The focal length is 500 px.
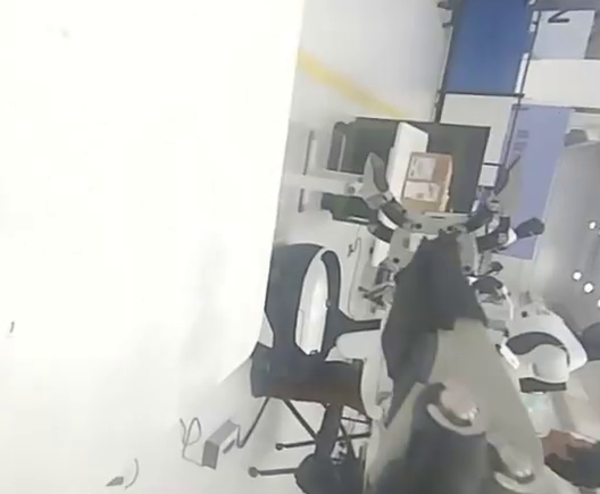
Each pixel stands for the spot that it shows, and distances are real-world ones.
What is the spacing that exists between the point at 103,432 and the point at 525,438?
0.448 metres

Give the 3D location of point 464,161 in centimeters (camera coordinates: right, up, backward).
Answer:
(78.2, 44.9, -291.9)

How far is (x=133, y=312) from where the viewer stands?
0.466 metres

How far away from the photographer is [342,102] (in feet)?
11.046

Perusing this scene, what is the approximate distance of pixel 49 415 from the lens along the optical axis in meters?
0.376

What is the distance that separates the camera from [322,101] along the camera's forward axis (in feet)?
9.821

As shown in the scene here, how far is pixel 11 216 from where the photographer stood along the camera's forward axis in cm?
29.8

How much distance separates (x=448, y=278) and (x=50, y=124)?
0.295 meters

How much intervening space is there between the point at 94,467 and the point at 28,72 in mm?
363

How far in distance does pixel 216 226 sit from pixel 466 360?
520mm

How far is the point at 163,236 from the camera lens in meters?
0.491

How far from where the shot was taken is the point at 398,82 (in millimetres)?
4600

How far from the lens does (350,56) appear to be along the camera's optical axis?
3327 mm

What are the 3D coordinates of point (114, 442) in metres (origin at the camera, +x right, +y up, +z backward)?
(-0.187, -0.194, -0.479)

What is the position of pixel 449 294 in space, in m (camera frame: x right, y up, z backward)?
(0.028, -0.010, -0.117)

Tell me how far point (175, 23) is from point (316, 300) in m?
2.198

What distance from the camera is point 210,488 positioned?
2773 mm
